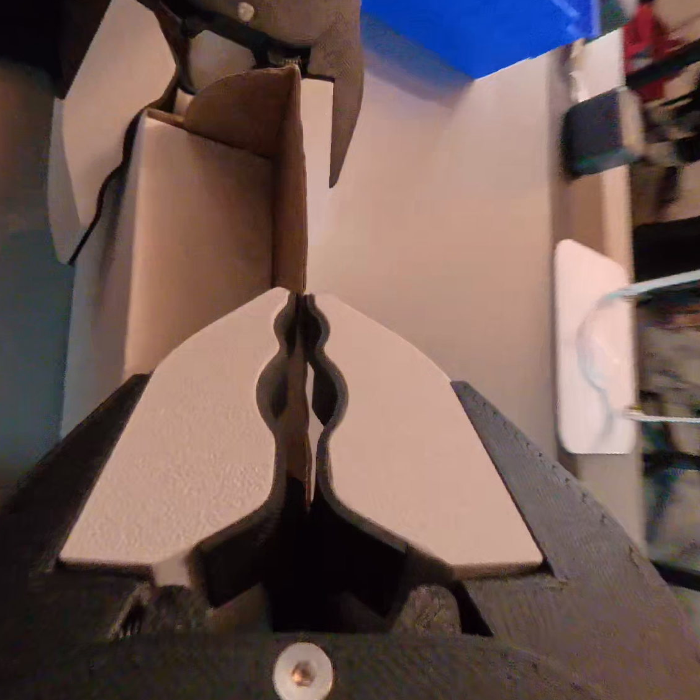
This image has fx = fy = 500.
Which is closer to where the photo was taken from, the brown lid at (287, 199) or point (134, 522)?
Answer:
point (134, 522)
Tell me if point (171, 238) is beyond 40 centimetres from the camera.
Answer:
No
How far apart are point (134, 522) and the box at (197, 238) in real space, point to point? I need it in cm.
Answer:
11.8
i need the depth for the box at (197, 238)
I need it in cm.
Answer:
16.5
